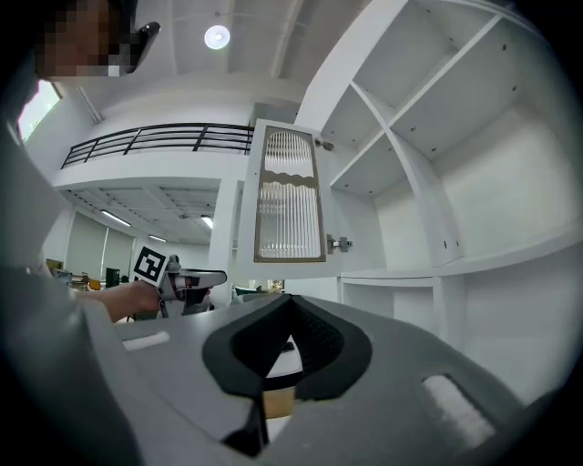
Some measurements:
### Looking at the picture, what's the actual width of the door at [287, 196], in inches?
Around 11.7 inches

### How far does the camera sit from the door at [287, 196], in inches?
Around 17.0 inches

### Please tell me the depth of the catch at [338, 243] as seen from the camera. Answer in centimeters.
Around 42.5 centimeters

